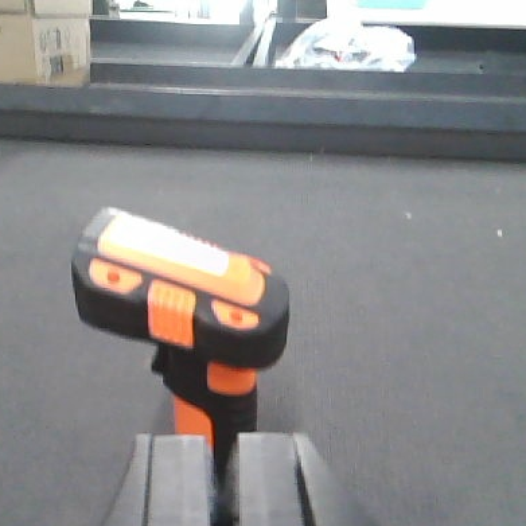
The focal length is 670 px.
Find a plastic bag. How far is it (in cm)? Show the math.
Pixel: (335, 43)
Edge pixels: (294, 42), (414, 45)
Size in pixels = sqrt((414 - 294)^2 + (45 - 42)^2) = 120 px
True size ≈ 27.8 cm
Depth = focal length * true size / size in pixels = 670 * 27.8 / 120 = 155.2 cm
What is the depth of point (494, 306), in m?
0.59
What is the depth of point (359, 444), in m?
0.45
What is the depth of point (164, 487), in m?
0.10
